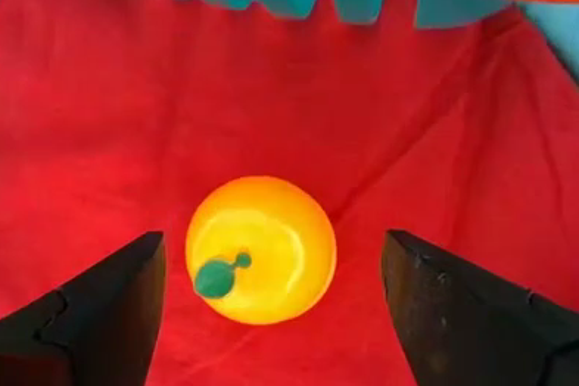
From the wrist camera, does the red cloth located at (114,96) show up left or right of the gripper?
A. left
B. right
A
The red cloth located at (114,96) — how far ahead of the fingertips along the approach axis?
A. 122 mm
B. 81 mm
A
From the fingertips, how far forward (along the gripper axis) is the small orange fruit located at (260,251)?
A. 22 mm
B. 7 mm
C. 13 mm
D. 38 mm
D
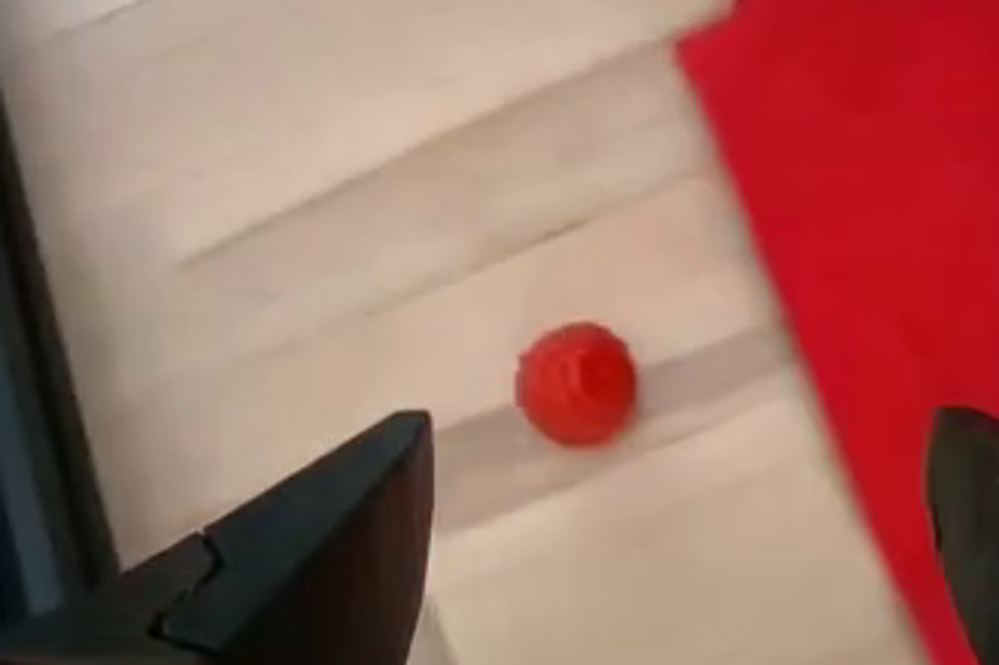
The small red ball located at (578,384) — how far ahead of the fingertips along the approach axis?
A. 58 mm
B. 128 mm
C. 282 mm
A
